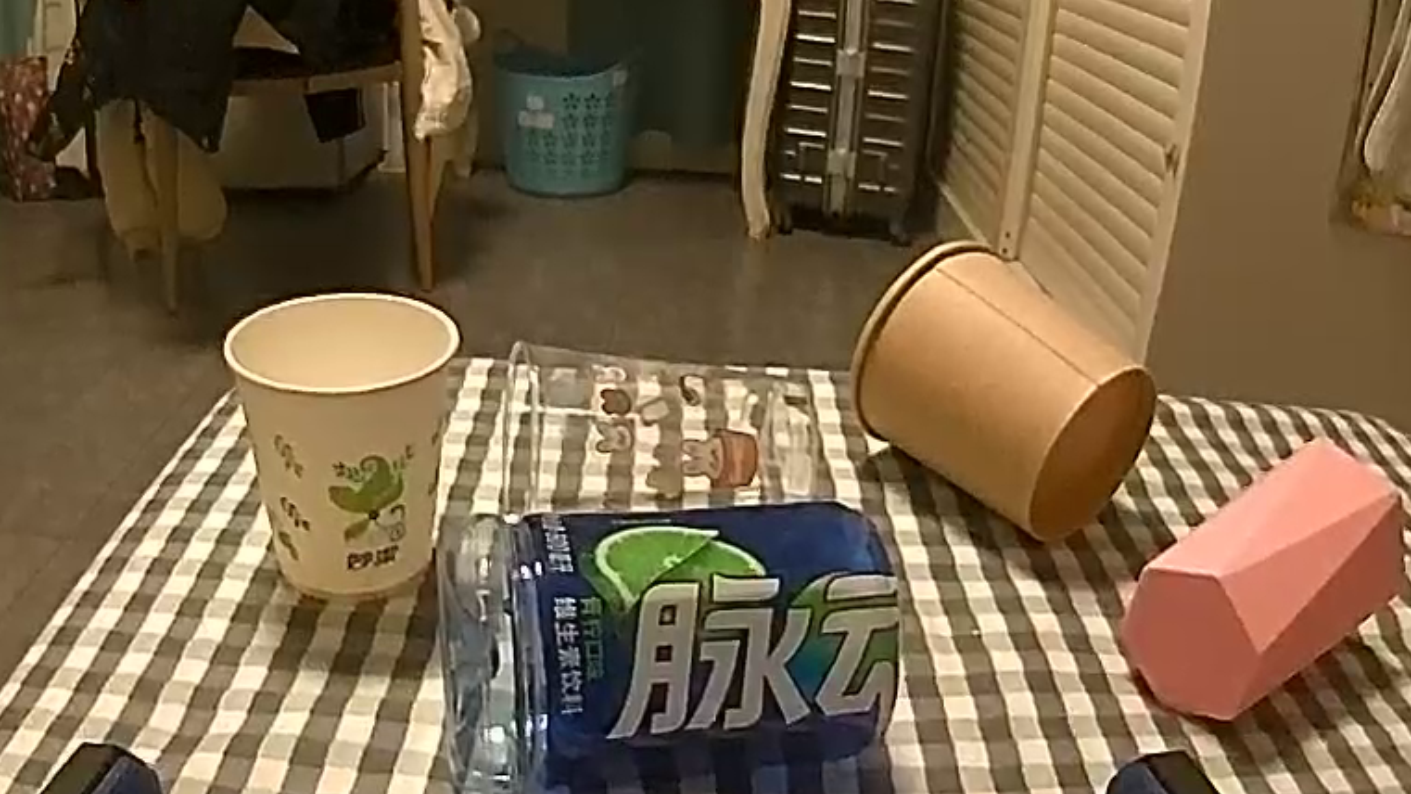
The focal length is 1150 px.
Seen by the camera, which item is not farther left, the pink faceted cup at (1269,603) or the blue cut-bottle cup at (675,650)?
the pink faceted cup

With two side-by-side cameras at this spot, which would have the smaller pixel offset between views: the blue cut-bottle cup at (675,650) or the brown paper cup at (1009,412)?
the brown paper cup

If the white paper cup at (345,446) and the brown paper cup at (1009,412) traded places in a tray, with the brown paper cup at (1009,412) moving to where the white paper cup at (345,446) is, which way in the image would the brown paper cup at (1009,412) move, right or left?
left

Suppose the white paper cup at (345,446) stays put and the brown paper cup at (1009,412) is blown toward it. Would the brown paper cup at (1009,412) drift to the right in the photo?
no

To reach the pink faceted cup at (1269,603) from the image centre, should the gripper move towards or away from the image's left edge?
away from

